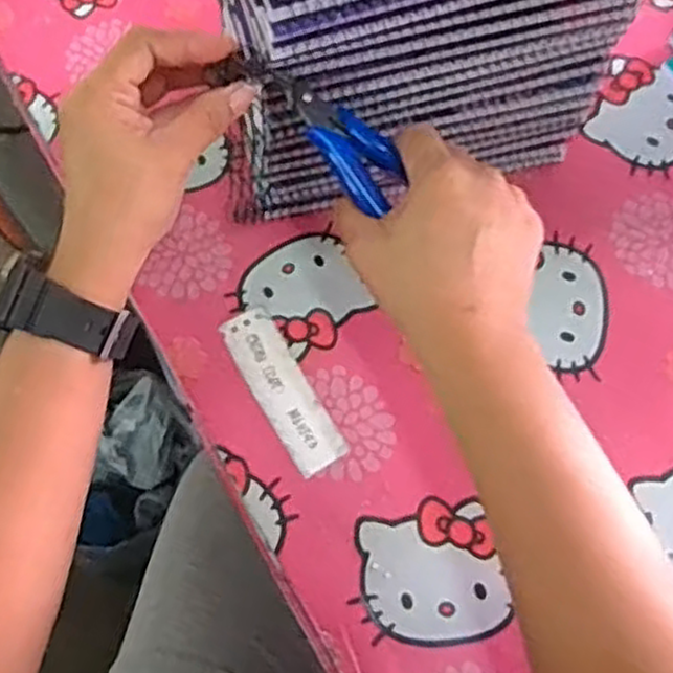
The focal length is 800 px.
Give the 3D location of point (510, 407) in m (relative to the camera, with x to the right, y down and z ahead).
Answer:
(0.071, 0.029, 0.338)

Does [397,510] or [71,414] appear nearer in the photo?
[71,414]

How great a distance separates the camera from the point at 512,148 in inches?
19.84

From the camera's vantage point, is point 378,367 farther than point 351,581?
Yes

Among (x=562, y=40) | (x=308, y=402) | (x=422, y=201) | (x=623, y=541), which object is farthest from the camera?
(x=308, y=402)

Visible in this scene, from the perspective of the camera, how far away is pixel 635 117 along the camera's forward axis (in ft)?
1.80

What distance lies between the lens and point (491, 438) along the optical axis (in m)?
0.34

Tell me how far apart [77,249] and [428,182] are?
15.8 cm

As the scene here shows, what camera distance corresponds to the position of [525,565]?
0.33 metres

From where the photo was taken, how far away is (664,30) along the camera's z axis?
573 mm

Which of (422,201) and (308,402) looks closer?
(422,201)

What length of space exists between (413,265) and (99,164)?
145 millimetres

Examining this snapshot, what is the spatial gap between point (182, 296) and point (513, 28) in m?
0.24

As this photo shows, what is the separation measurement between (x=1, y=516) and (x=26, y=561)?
24mm

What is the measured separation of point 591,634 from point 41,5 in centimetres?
55.3

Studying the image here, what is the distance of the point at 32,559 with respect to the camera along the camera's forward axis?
346 mm

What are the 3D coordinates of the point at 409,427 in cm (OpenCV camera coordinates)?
(4.1, 5.2, 46.5)

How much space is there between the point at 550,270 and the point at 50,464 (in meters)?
0.32

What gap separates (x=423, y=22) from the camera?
1.243 ft

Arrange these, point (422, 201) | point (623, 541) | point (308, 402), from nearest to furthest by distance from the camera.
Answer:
point (623, 541) → point (422, 201) → point (308, 402)

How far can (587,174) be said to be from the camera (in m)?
0.53

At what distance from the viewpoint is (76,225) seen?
34.7cm

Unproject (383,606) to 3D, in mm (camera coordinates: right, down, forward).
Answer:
(24, 142, 428)
